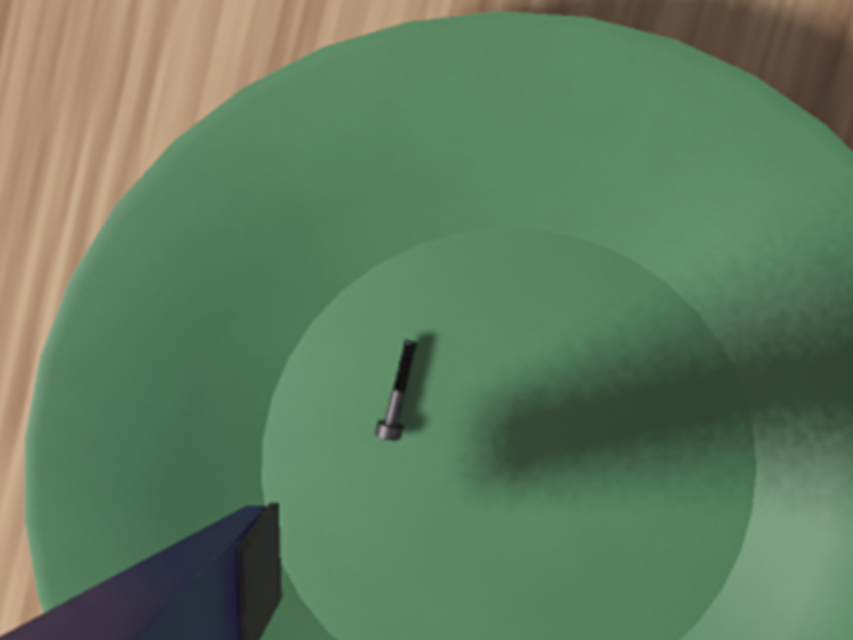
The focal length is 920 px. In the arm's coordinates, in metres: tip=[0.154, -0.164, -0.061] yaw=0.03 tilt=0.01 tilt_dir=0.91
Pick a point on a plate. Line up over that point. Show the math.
Plate: at (556, 413)
Going straight down, the gripper lands at: (562, 486)
Gap right in the picture ≈ -0.002 m
Gap up in the picture ≈ 0.016 m
Picture right, in the arm's axes = (cos(yaw), sin(yaw)) = (cos(0.03), sin(0.03)) = (1.000, 0.030)
Picture up, in the arm's axes = (-sin(yaw), cos(yaw)) = (-0.030, 1.000)
Move = gap right * picture right + gap up * picture up = -0.002 * (1.000, 0.030) + 0.016 * (-0.030, 1.000) = (-0.002, 0.016) m
New position = tip + move = (0.154, -0.164) + (-0.002, 0.016) = (0.152, -0.148) m
Distance to move = sqrt((-0.002)^2 + 0.016^2) = 0.016 m
Lined up before moving (within 0.02 m)? 0.016 < 0.02, so yes
